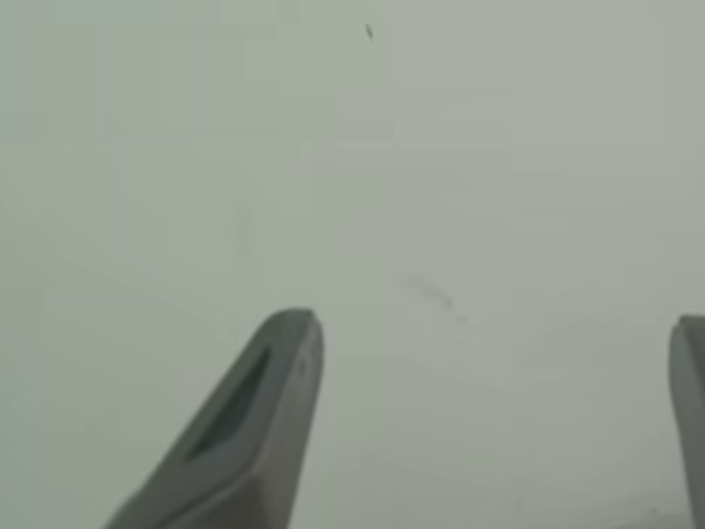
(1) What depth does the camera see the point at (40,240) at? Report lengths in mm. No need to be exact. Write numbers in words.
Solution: five hundred forty millimetres
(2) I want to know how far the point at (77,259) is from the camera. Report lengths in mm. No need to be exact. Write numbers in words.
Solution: five hundred forty-two millimetres
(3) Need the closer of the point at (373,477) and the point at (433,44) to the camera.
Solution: the point at (433,44)
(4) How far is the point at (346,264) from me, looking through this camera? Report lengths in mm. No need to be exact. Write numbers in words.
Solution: five hundred thirty-seven millimetres
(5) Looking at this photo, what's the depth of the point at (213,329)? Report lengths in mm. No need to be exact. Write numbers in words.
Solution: five hundred fifty-three millimetres
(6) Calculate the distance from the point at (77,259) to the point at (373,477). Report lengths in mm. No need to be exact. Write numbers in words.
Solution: two hundred twenty-three millimetres
